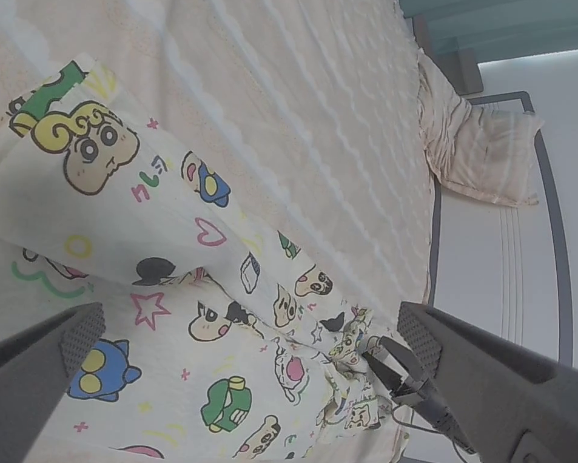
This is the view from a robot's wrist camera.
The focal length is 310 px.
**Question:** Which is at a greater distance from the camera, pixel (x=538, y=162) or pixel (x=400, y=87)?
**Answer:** pixel (x=538, y=162)

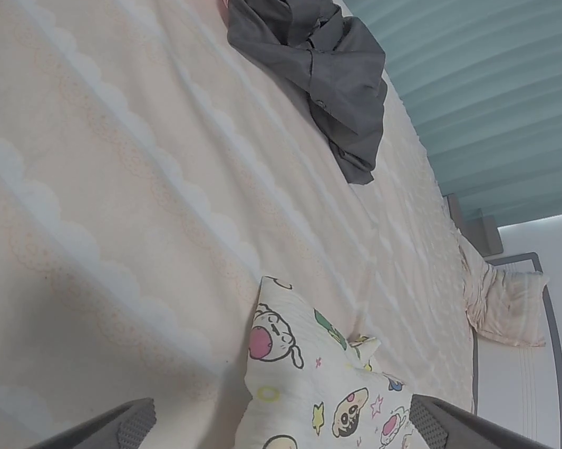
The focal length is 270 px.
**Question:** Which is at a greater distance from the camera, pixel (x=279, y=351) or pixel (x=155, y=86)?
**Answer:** pixel (x=155, y=86)

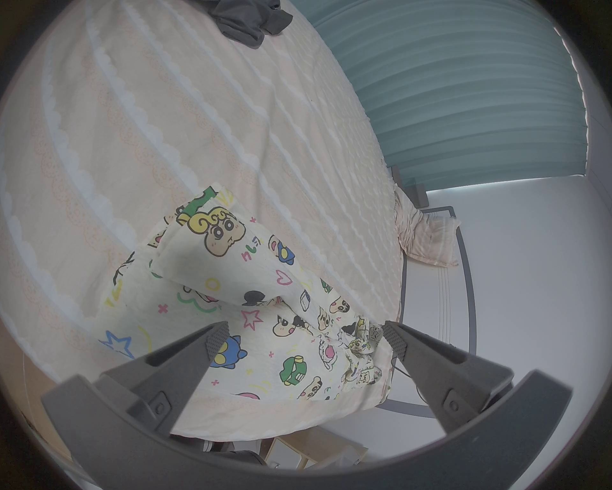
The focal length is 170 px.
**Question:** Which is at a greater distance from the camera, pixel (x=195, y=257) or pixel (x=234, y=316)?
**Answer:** pixel (x=234, y=316)

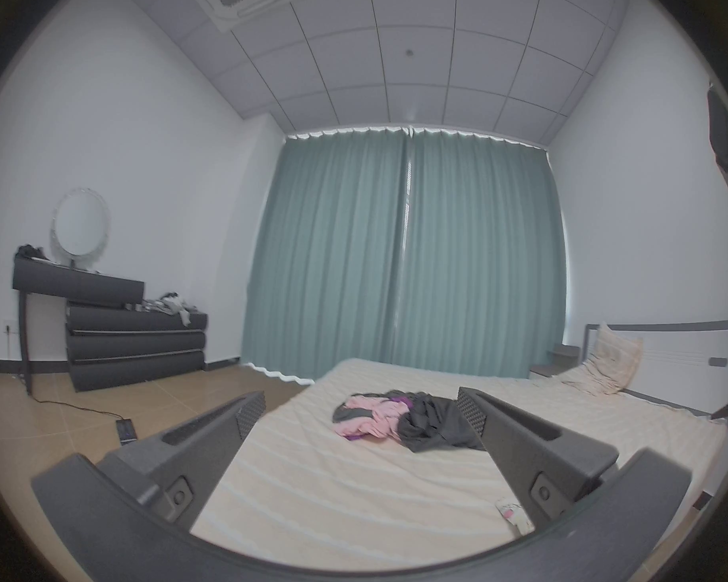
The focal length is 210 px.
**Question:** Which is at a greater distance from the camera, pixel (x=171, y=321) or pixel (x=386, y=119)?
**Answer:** pixel (x=386, y=119)

